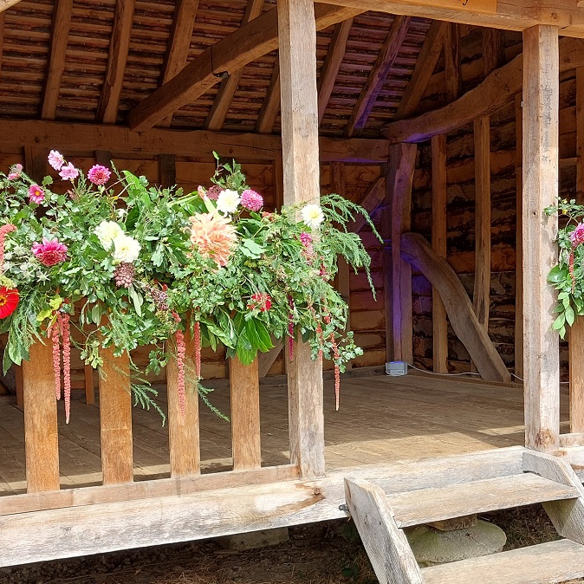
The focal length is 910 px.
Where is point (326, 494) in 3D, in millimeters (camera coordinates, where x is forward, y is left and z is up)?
(3975, -151, -893)

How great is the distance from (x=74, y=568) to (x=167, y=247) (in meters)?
3.00

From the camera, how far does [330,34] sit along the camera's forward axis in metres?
8.12

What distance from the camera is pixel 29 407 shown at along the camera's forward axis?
11.2ft

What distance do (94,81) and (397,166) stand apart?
295cm

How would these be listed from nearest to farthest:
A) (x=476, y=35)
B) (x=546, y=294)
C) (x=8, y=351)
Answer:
(x=8, y=351)
(x=546, y=294)
(x=476, y=35)

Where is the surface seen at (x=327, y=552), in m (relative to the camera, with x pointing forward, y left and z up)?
(5.77, -0.22, -1.67)

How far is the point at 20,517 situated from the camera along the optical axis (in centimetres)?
340

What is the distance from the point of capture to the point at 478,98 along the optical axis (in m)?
7.68

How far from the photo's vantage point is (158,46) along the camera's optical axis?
7.60m

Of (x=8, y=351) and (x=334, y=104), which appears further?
(x=334, y=104)

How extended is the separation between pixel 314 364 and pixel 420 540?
43.2 inches

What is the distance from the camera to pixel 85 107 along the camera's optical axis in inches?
312

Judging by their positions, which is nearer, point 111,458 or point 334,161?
point 111,458

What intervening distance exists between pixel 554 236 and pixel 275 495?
1869 millimetres

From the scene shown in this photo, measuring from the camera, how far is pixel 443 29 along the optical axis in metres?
8.30

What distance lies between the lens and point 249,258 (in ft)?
11.6

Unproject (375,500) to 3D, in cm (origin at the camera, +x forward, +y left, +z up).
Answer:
(380, -35, -88)

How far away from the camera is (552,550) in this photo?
3.93m

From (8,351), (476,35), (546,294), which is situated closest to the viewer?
(8,351)

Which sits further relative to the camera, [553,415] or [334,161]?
[334,161]

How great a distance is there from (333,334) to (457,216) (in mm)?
4892

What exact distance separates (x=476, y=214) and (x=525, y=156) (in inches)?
136
